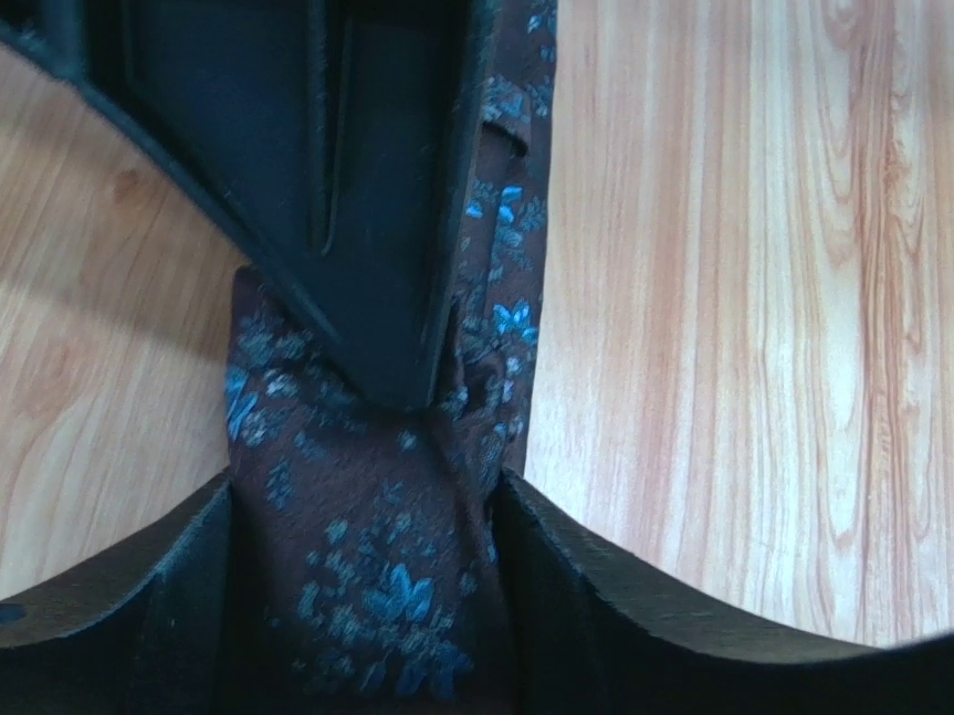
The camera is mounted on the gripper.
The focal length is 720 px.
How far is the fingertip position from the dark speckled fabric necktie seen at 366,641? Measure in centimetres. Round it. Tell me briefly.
4 cm.

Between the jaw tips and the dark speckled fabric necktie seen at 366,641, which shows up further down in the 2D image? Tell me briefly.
In the 2D image, the dark speckled fabric necktie seen at 366,641 appears further down.

